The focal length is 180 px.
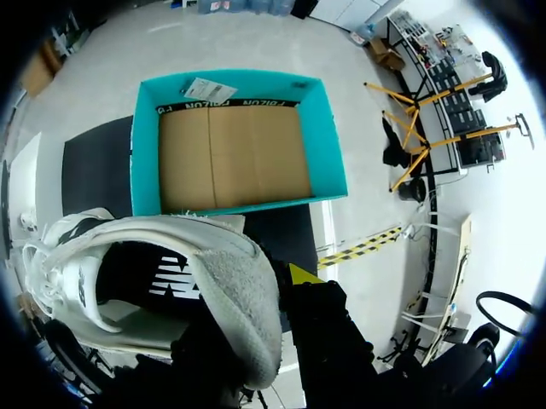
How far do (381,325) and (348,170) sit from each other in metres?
2.06

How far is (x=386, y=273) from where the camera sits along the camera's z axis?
1.63 meters

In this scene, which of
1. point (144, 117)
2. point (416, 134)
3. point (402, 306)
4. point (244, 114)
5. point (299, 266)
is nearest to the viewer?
point (144, 117)

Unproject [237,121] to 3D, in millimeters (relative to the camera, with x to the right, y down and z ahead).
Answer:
(-98, -210, 437)

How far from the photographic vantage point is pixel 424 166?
1.96 meters

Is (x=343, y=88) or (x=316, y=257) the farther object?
(x=343, y=88)

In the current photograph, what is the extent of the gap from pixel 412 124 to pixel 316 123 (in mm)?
1940

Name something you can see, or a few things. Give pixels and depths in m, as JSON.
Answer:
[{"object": "paper tag", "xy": [209, 88], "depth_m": 0.326}]

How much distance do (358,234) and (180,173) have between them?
1.53 m

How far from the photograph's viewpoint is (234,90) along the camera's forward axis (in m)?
0.36

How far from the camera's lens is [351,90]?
1.57 m

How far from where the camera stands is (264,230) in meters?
0.46

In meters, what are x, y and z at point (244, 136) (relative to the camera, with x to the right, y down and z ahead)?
(-0.078, -0.166, 0.441)

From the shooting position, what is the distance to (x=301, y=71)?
1398 mm

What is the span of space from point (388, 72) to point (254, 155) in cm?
306.6

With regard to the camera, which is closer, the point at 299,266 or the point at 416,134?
the point at 299,266

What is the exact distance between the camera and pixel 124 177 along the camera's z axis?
0.35 metres

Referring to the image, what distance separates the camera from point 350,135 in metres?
1.52
